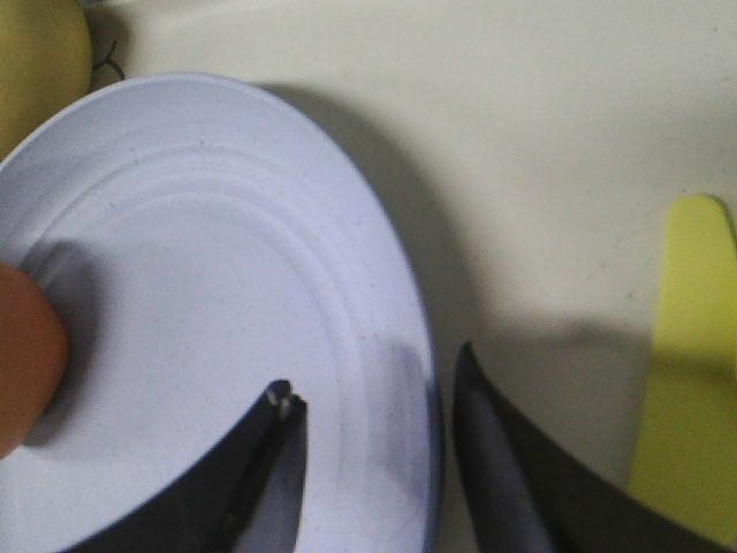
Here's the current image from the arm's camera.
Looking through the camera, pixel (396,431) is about 13.6cm away.
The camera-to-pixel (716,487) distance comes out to 11.3cm.
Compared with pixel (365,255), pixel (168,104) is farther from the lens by 3.1cm.
